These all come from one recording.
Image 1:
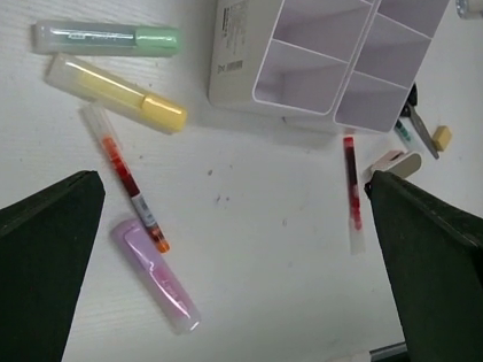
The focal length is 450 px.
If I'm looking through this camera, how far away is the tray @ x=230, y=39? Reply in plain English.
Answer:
From the lens, the tray @ x=230, y=39 is about 40.1 centimetres away.
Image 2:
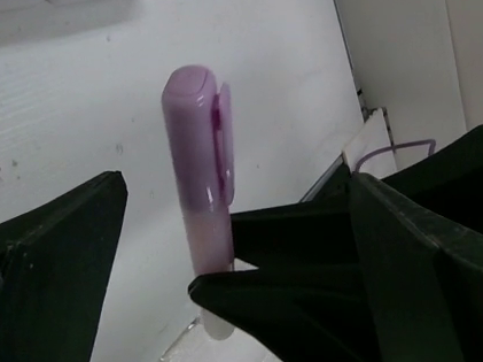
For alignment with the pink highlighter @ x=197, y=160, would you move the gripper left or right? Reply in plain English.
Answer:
From the hand's current position, the pink highlighter @ x=197, y=160 is to the left.
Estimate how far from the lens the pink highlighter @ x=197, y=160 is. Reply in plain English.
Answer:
The camera sees the pink highlighter @ x=197, y=160 at a depth of 13.0 centimetres.
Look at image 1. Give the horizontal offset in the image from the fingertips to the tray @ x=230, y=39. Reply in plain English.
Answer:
The left-right offset of the tray @ x=230, y=39 with respect to the end effector is 1.4 centimetres to the left.
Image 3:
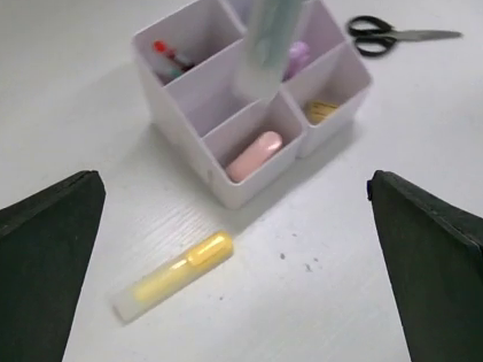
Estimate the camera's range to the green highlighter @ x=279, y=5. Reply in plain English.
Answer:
The image puts the green highlighter @ x=279, y=5 at a depth of 20.8 centimetres.
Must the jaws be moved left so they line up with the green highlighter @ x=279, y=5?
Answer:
No.
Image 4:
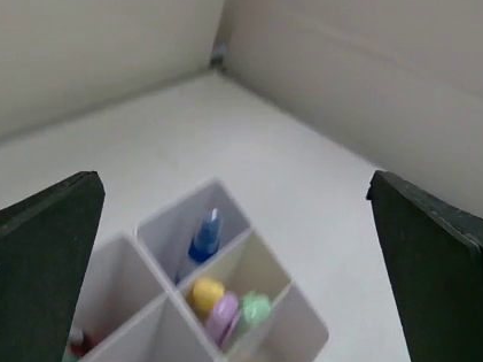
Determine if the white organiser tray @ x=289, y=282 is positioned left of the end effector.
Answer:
No.
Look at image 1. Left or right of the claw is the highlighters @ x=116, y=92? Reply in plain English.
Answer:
With respect to the fingers, the highlighters @ x=116, y=92 are located on the left.
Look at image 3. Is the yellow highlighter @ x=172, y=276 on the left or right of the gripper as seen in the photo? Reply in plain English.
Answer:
Relative to my fingers, the yellow highlighter @ x=172, y=276 is on my left.
